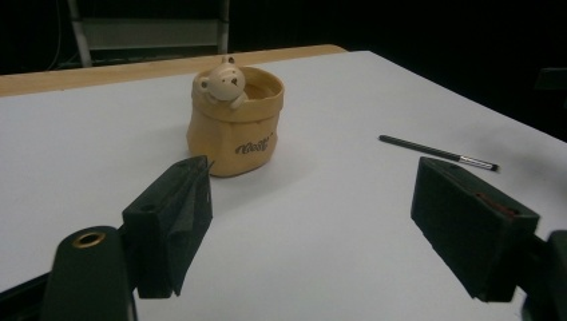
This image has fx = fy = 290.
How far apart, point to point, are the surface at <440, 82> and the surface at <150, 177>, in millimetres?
686 mm
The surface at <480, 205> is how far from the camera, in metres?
0.072 m
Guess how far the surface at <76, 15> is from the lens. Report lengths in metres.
1.291 m
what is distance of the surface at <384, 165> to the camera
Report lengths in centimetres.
32.9 cm
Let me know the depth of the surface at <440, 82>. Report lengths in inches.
27.0 in
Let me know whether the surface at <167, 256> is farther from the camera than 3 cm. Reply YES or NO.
YES
